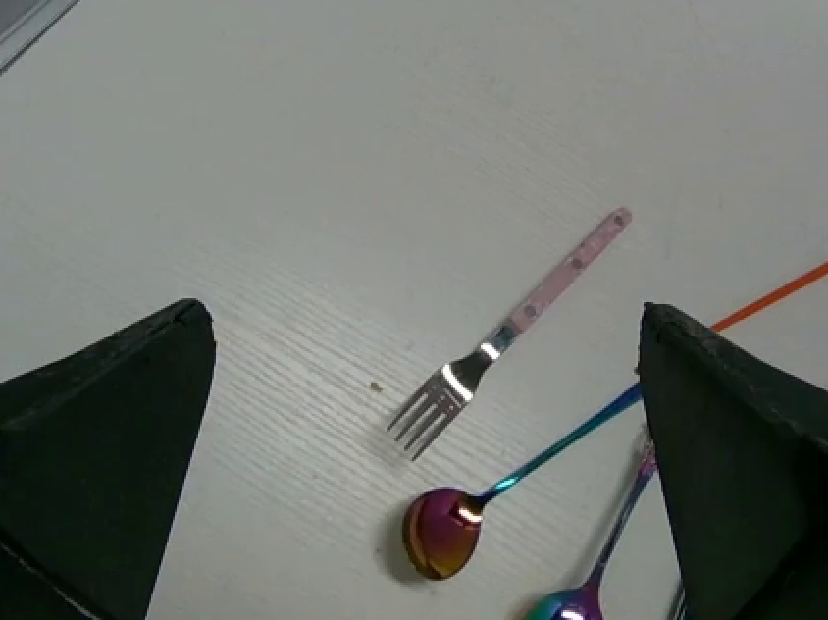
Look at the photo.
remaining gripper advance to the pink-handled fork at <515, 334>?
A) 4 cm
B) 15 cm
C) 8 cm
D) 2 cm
B
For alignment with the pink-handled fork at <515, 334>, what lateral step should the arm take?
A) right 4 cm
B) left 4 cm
A
